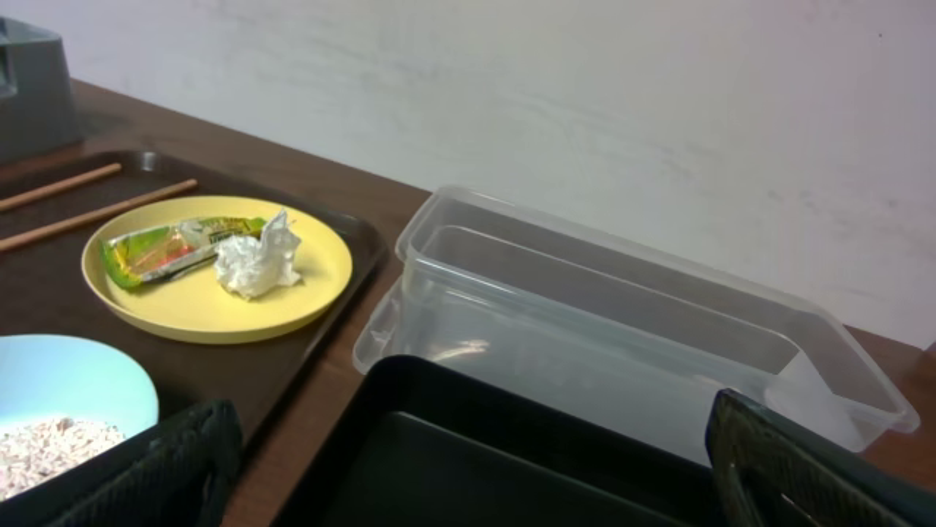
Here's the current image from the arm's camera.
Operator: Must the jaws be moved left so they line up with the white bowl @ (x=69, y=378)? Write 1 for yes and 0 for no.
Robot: 1
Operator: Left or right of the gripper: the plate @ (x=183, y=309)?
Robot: With respect to the fingers, the plate @ (x=183, y=309) is located on the left.
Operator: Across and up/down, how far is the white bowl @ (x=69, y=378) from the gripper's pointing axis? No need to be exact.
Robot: In gripper coordinates, pointing the fingers straight at the white bowl @ (x=69, y=378) calls for a shift of 0.19 m to the left and 0.08 m down.
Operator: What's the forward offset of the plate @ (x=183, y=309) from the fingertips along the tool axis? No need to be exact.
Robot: The approach depth from the fingertips to the plate @ (x=183, y=309) is about 0.21 m.
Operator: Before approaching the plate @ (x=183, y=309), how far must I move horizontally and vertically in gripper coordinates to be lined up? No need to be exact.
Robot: To center the plate @ (x=183, y=309) on the tool axis, the gripper moves 0.19 m to the left and 0.09 m down.
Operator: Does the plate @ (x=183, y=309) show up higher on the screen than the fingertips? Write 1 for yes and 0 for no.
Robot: 1.
